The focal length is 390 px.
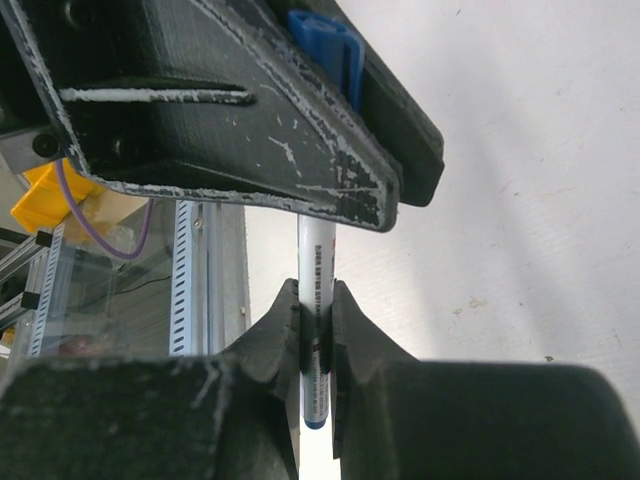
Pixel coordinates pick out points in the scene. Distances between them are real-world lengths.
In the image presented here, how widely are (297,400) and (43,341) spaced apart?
0.684 meters

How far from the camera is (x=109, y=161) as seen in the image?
0.101 metres

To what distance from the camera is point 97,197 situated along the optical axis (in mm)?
698

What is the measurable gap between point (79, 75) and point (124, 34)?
1.5cm

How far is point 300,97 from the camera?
6.9 centimetres

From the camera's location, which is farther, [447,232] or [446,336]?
[447,232]

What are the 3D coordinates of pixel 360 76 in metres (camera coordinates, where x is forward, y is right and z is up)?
(0.080, 0.008, 0.034)

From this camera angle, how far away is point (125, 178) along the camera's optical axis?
10.0cm

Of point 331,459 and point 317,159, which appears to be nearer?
point 317,159

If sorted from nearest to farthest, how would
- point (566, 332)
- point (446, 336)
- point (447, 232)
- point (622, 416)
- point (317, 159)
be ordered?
point (622, 416) → point (317, 159) → point (566, 332) → point (446, 336) → point (447, 232)

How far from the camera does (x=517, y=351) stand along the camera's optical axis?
0.238 metres

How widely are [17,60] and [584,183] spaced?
287mm

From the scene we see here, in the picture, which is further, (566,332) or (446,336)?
(446,336)

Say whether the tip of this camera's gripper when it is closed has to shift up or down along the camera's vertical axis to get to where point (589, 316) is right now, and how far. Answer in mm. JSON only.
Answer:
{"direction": "down", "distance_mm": 25}

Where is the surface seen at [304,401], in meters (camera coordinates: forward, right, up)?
(0.128, -0.006, -0.052)

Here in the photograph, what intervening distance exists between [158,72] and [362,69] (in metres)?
0.045

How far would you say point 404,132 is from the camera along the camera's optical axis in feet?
0.277

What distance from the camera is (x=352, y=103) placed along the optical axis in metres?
0.082

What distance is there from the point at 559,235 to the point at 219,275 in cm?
32.1

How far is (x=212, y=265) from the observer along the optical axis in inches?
17.22

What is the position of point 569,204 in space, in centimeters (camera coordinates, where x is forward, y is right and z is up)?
(24.8, 16.0, 2.5)

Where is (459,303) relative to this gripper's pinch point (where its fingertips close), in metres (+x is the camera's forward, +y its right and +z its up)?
(0.118, 0.097, -0.024)

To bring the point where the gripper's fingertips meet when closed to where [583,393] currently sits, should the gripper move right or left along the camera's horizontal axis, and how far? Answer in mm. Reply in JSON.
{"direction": "right", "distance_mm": 24}

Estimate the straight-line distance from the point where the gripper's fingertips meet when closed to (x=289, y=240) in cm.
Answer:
23.2

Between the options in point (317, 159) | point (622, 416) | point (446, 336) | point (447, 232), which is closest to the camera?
point (622, 416)

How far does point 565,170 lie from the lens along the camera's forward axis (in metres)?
0.256

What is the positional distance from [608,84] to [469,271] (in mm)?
155
